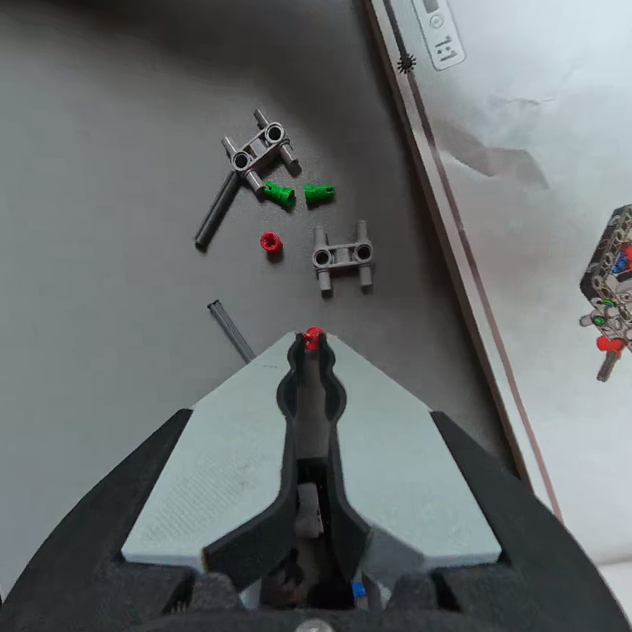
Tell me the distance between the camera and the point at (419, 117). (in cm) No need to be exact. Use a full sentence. From where the picture was taken, the point at (419, 117) is about 16 cm away.
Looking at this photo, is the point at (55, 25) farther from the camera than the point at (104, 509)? Yes
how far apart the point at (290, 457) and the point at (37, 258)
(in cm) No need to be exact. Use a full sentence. From the point at (290, 457) to the point at (37, 258) it is 16 cm.
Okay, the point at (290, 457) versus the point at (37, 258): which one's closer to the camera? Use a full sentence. Between the point at (37, 258) and the point at (290, 457), the nearer to the camera turns out to be the point at (290, 457).
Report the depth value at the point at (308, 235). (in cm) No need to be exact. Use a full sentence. The distance from the camera to the point at (308, 235) is 16 cm.
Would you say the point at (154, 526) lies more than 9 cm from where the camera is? No
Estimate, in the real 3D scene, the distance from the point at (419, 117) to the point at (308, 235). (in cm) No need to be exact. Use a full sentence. The 3D distance between the point at (419, 117) and the point at (308, 235) comes to 6 cm.
